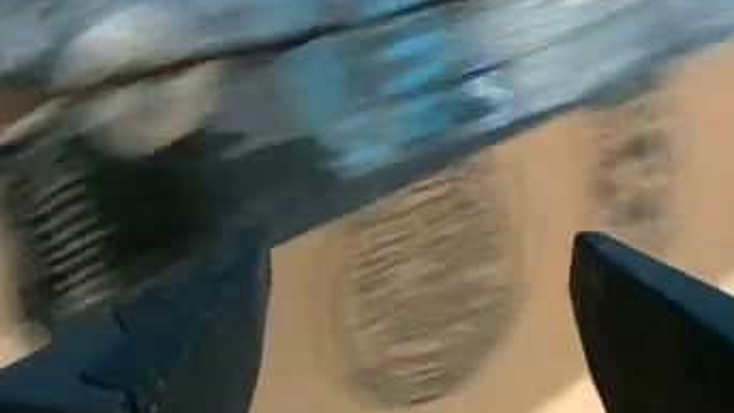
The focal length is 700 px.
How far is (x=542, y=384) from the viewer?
306 millimetres

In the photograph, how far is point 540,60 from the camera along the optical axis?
0.948 feet

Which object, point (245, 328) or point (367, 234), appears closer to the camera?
point (245, 328)

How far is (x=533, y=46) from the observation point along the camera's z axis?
11.26 inches

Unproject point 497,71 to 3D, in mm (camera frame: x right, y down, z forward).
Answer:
(52, -55, 277)

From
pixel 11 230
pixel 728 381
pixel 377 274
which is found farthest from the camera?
pixel 377 274

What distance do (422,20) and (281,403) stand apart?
0.482 feet

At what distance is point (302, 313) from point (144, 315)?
172 mm

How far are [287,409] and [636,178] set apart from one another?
0.192 meters

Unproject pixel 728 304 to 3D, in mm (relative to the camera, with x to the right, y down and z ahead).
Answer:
(40, 11, 79)

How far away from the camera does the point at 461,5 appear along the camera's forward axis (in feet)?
0.870

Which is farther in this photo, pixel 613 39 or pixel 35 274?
pixel 613 39

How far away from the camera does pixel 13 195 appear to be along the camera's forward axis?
194mm

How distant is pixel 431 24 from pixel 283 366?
0.445 feet

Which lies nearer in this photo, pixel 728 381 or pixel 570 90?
pixel 728 381

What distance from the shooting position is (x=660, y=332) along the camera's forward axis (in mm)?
81

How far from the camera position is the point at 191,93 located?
0.709ft

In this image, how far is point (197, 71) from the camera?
0.216 m

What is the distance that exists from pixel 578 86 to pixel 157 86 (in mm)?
182

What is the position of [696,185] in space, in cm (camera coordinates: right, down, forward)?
(16.4, -1.1, 34.9)

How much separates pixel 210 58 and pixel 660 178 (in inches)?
8.89

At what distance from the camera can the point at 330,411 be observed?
254mm

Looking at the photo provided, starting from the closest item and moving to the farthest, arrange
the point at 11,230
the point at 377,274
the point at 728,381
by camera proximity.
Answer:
the point at 728,381
the point at 11,230
the point at 377,274
